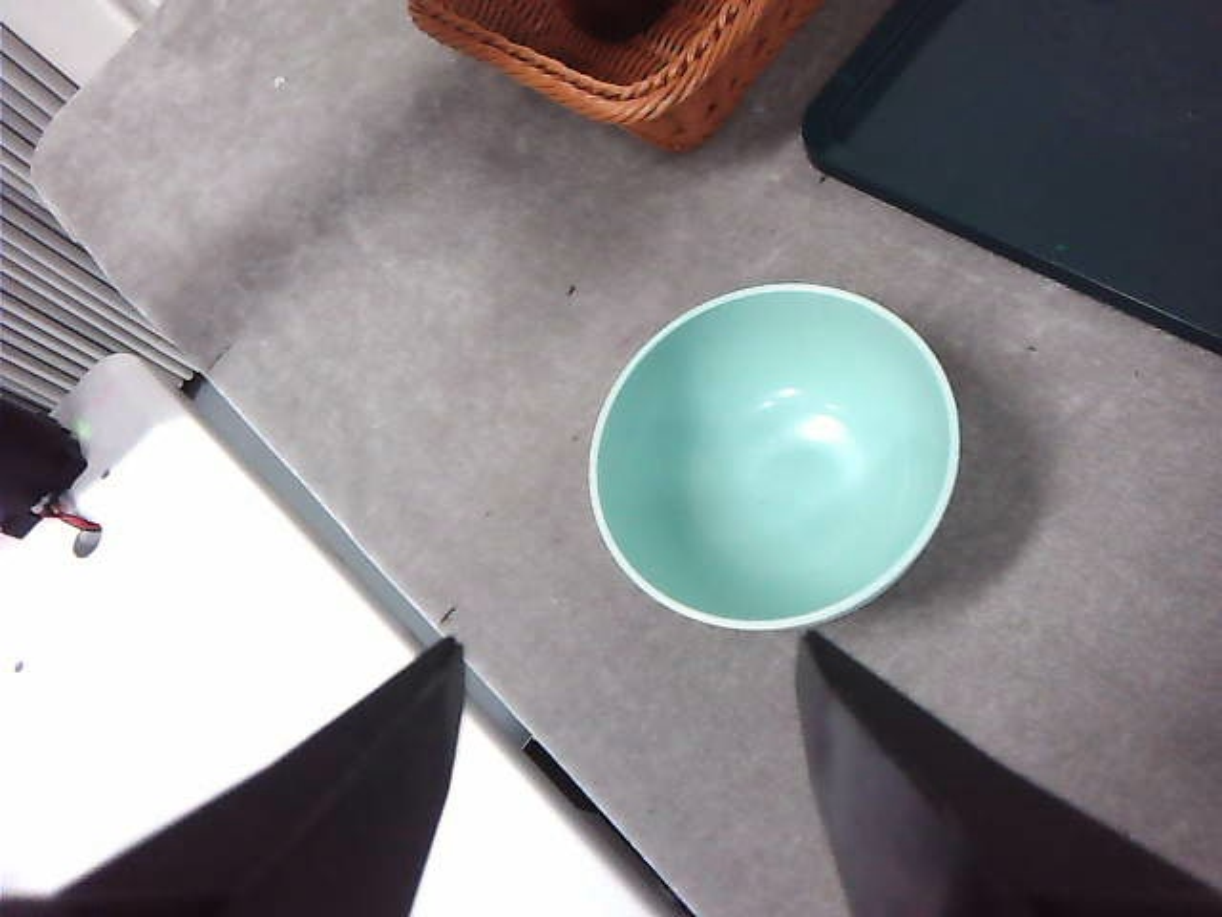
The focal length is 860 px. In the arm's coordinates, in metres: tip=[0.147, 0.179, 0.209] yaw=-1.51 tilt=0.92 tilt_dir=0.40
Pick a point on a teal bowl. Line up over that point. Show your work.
Teal bowl: pixel (776, 453)
Where the gripper would land: (862, 798)
Error right in the image ≈ -0.015 m
Error up in the image ≈ 0.121 m
Image right, in the arm's axes = (cos(yaw), sin(yaw)) = (cos(-1.51), sin(-1.51)) = (0.061, -0.998)
Image up, in the arm's axes = (-sin(yaw), cos(yaw)) = (0.998, 0.061)
Move = error right × image right + error up × image up = -0.015 × (0.061, -0.998) + 0.121 × (0.998, 0.061) = (0.120, 0.022) m
New position = tip + move = (0.147, 0.179) + (0.120, 0.022) = (0.267, 0.201) m
Length of the move = √(0.120² + 0.022²) = 0.122 m
Lined up already (within 0.02 m)? 0.122 ≥ 0.02, so no
